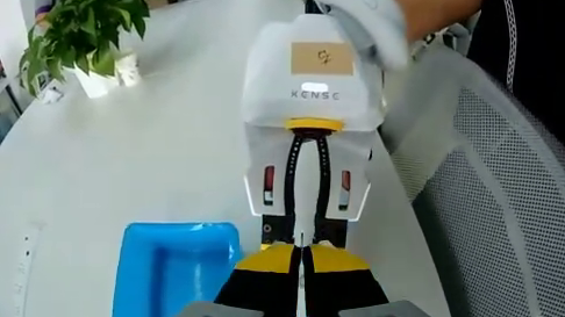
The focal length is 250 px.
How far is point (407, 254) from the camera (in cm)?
22.1
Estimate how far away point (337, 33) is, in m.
0.102
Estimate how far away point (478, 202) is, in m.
0.214
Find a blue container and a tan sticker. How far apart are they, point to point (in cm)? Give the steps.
Blue container: at (174, 264), depth ≈ 21.1 cm
Tan sticker: at (330, 58), depth ≈ 9.8 cm
Difference in the image plane ≈ 22.4 cm
Depth difference = 21.1 - 9.8 = 11.3 cm
Distance = √(difference in the image plane² + depth difference²) = √(22.4² + 11.3²) = 25.1 cm
